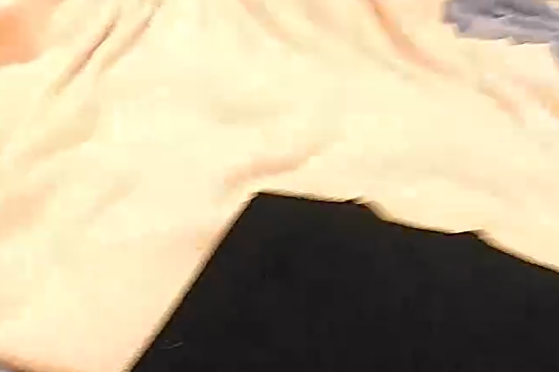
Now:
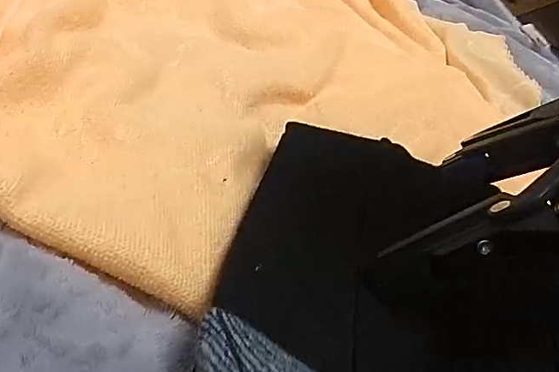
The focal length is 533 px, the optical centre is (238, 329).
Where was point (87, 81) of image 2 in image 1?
[60, 201]
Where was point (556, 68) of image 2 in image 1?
out of view
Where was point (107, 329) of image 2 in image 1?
out of view
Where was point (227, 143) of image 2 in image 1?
[182, 241]
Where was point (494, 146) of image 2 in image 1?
moved
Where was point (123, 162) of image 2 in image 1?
[76, 279]
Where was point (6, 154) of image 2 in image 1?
out of view
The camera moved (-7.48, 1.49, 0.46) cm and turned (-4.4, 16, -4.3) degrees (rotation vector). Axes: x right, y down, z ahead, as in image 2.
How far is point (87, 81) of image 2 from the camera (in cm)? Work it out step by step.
Same point in image 1: (60, 201)
Lens distortion: too large to triangulate
Depth by eye ≈ 18.5 cm
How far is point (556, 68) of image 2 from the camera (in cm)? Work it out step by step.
Same point in image 1: out of view, so can't triangulate
Depth by eye ≈ 54.5 cm
